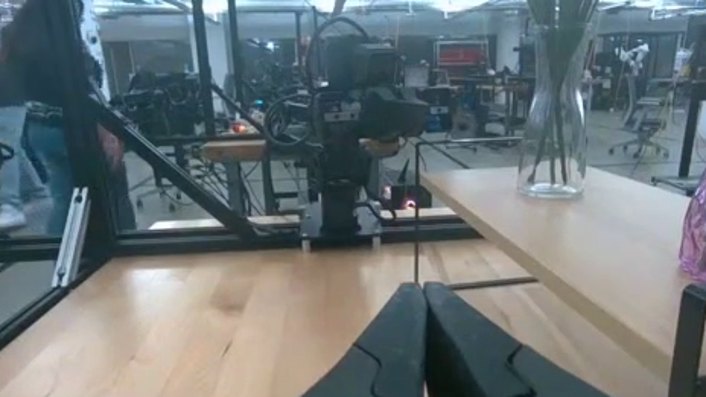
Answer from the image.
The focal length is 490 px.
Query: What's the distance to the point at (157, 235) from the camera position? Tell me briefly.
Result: About 2.6 ft.
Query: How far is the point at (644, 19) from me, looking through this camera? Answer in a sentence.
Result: The point at (644, 19) sits about 14.3 ft away.
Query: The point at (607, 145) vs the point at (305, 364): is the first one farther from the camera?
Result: yes
